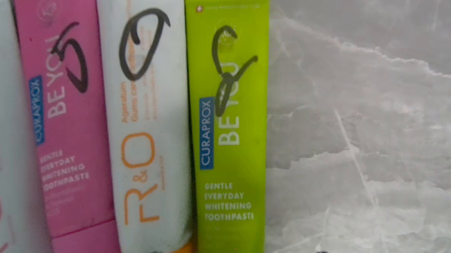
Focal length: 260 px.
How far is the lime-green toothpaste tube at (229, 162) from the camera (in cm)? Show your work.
Real span: about 3.1 cm
Edges: (194, 163), (266, 161)
Span in the image = sqrt((266 - 194)^2 + (163 - 161)^2) = 72 px
Depth = focal length * real span / span in the image = 260 * 3.1 / 72 = 11.2 cm
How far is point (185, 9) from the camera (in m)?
0.13
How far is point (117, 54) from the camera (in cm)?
12.0
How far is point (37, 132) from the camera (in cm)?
11.7
